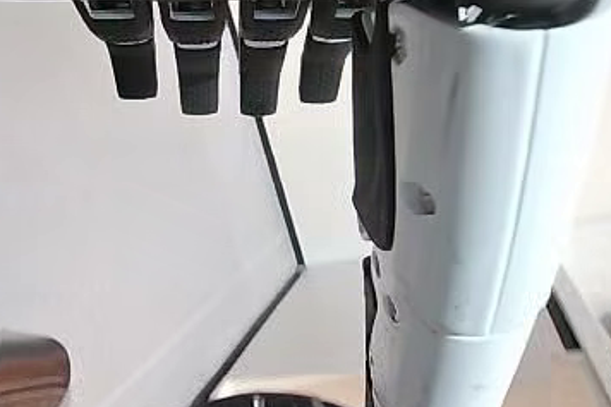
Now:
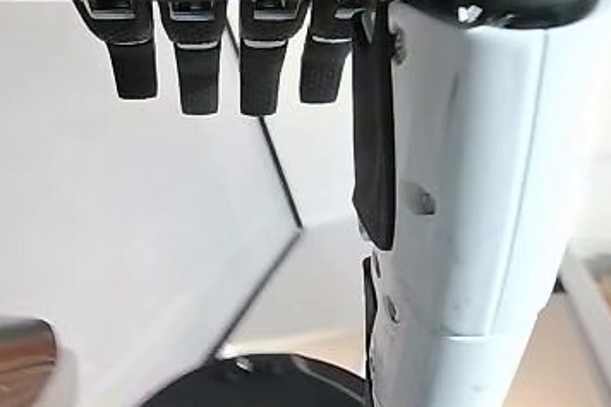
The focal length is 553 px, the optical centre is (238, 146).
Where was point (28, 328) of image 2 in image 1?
[34, 347]
